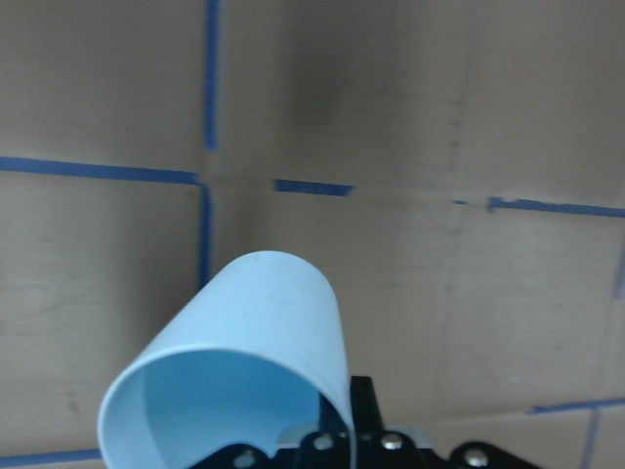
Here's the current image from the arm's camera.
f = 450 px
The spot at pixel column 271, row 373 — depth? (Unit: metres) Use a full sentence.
The distance from the camera to the spot at pixel column 271, row 373 is 0.196 meters.
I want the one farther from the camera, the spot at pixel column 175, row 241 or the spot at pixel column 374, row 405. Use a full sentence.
Between the spot at pixel column 175, row 241 and the spot at pixel column 374, row 405, the one lying at greater depth is the spot at pixel column 175, row 241.
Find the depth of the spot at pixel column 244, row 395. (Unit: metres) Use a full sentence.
Relative to the camera, the spot at pixel column 244, row 395 sits at a depth of 0.188 meters.
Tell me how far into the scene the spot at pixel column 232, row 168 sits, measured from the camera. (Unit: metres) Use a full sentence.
The distance between the lens and the spot at pixel column 232, row 168 is 0.372 meters.
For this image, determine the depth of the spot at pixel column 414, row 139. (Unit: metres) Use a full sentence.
In camera coordinates, the spot at pixel column 414, row 139 has a depth of 0.419 meters.
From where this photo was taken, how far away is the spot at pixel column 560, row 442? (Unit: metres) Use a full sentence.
The camera's distance to the spot at pixel column 560, row 442 comes out to 0.559 meters.
